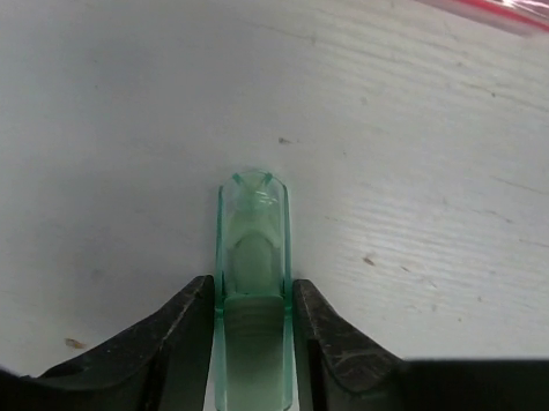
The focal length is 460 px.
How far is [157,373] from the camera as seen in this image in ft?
0.247

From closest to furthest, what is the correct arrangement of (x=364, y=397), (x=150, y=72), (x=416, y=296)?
(x=364, y=397), (x=150, y=72), (x=416, y=296)

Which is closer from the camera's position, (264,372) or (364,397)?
(364,397)

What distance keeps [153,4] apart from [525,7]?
9.6 cm

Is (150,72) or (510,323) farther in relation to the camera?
(510,323)

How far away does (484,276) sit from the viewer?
148mm

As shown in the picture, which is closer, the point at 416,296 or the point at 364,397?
the point at 364,397

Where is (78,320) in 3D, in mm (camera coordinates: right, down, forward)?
(-68, 40, 152)

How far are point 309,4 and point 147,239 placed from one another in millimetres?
84

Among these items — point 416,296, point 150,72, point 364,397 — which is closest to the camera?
point 364,397

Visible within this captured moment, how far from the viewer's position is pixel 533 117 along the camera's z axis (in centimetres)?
13.4

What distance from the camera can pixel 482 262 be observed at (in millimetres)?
147

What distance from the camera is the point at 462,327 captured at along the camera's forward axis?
0.504 feet

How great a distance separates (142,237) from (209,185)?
28 mm

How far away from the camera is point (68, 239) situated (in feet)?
0.472

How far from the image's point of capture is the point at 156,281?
148 mm

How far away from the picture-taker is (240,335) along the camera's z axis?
13.9cm

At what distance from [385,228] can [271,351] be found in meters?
0.053

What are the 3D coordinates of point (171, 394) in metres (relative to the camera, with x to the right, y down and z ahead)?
(-0.020, 0.036, 0.083)

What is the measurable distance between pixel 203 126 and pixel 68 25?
4.5cm

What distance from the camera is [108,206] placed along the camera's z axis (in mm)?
141

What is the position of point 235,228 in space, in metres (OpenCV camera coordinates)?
(-0.012, 0.007, 0.136)

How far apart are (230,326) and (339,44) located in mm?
88
